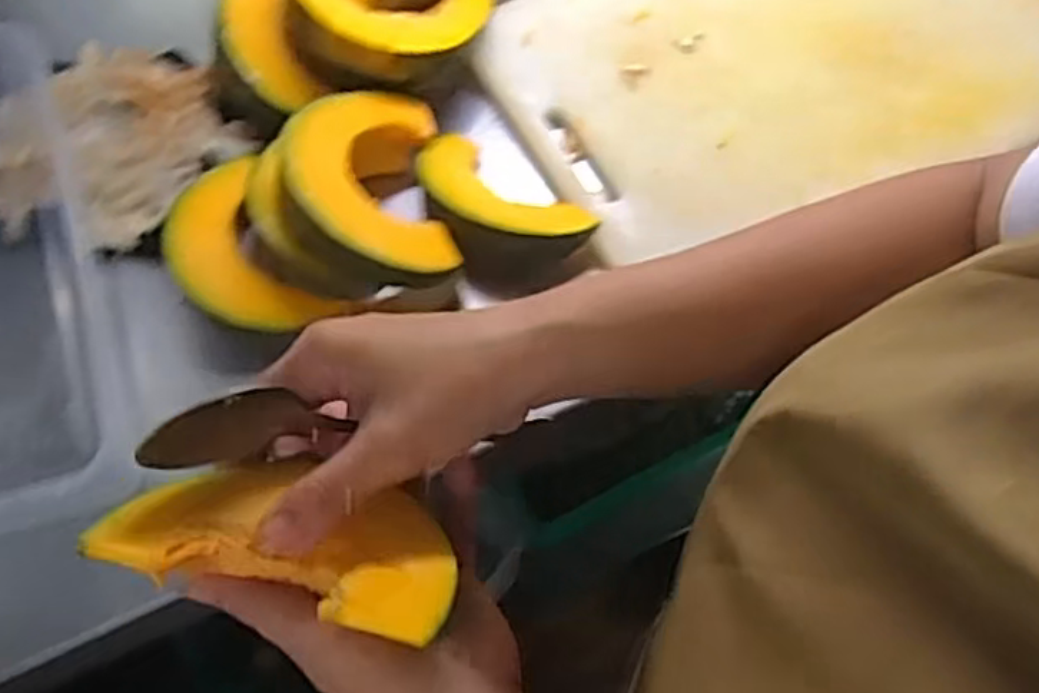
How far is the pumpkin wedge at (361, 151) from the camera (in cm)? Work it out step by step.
Edge pixels: (344, 93), (382, 289)
Actual span ≈ 11.0 cm
Apparent span = √((382 − 344)² + (289 − 93)²) = 200 px
Focal length ≈ 920 px
Depth = focal length × actual span / apparent span = 920 × 11.0 / 200 = 50.6 cm
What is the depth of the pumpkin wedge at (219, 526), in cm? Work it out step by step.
Edge pixels: (103, 516), (453, 607)
Actual span ≈ 13.1 cm
Apparent span = √((453 − 103)² + (607 − 516)²) = 362 px
Depth = focal length × actual span / apparent span = 920 × 13.1 / 362 = 33.3 cm
